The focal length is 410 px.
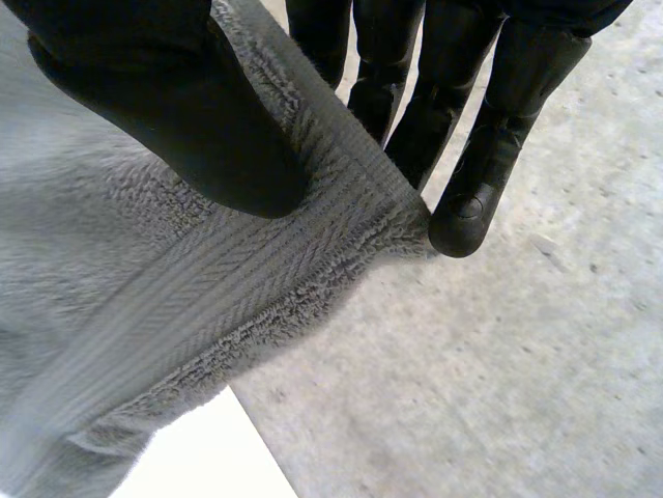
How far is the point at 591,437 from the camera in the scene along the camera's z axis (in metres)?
0.559

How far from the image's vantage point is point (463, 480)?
0.605 m

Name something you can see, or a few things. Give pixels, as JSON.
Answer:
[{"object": "towel", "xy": [155, 310]}]

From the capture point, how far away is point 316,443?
27.15 inches

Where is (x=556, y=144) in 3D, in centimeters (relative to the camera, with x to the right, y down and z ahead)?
(35.6, -15.7, 63.0)

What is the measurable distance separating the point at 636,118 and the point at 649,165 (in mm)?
73

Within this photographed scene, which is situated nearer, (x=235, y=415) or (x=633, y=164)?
(x=633, y=164)

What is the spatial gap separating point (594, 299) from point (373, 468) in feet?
1.390

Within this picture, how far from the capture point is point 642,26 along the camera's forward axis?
2.012ft

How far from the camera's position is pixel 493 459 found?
23.46 inches

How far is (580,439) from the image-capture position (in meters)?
0.563

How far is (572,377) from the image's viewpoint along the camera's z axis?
0.577 metres

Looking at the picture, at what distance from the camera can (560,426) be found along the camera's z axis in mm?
573

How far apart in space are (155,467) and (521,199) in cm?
63.9

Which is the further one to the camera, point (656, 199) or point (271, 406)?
point (271, 406)

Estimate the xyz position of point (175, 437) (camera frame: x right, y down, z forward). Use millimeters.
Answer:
(-213, 268, 566)

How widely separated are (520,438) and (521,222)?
0.319m
